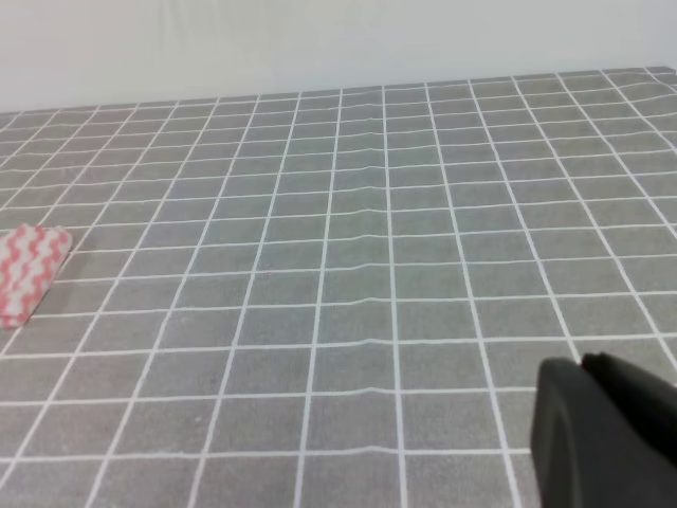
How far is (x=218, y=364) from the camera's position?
0.36 m

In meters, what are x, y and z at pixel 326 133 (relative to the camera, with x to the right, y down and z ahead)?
(0.000, -0.134, 0.621)

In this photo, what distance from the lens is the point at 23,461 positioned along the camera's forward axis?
0.31m

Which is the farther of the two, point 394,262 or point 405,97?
point 405,97

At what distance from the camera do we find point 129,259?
0.46 metres

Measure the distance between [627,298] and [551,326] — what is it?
0.173ft

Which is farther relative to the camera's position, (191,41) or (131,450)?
(191,41)

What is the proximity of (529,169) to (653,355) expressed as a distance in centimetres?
22.3

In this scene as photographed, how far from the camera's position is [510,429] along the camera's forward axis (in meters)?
0.30

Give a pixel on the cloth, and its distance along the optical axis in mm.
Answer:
[29,270], 444 mm

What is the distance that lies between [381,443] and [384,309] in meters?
0.10

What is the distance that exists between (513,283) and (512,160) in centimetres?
17.7

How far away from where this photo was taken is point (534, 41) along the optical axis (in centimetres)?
66.1

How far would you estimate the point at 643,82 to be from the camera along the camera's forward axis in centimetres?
65.4

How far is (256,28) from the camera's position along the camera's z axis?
673mm

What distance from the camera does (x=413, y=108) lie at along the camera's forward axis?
2.145ft

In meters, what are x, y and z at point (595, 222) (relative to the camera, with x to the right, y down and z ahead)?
(0.185, -0.034, 0.447)

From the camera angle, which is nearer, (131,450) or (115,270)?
(131,450)
